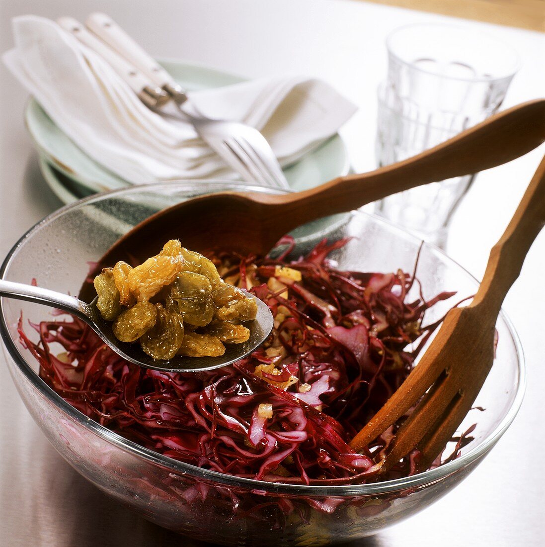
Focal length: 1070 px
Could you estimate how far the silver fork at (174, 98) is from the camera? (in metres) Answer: About 0.669 metres
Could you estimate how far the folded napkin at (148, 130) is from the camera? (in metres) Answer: About 0.643 metres
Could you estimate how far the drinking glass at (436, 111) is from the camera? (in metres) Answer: About 0.648 metres
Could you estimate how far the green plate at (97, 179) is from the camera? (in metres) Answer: About 0.602 metres
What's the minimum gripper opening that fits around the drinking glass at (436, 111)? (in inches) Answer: About 2.8 inches
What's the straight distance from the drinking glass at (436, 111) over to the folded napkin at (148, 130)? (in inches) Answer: About 6.9 inches
